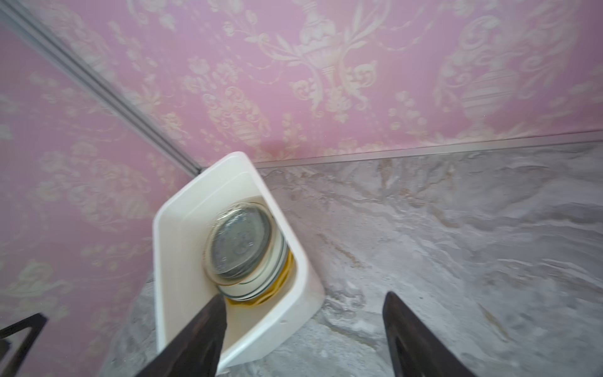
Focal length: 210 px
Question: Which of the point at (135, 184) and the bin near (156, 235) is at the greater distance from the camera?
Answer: The point at (135, 184).

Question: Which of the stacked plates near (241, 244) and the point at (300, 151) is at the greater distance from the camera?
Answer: The point at (300, 151).

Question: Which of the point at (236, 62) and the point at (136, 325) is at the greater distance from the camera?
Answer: The point at (136, 325).

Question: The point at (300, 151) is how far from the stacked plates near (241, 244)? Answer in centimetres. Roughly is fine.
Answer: 30cm.

